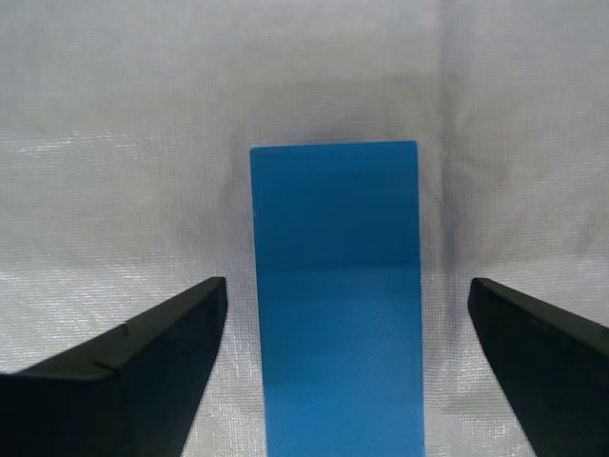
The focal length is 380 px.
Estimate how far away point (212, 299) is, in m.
0.094
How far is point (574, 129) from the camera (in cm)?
11.7
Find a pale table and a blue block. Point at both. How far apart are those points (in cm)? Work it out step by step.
Pale table: pixel (114, 143), depth ≈ 12.2 cm
Blue block: pixel (337, 295), depth ≈ 8.9 cm
Difference in the image plane ≈ 8.3 cm
Depth difference = 12.2 - 8.9 = 3.3 cm
Straight-line distance = √(difference in the image plane² + depth difference²) = √(8.3² + 3.3²) = 8.9 cm
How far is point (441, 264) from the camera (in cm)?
12.2
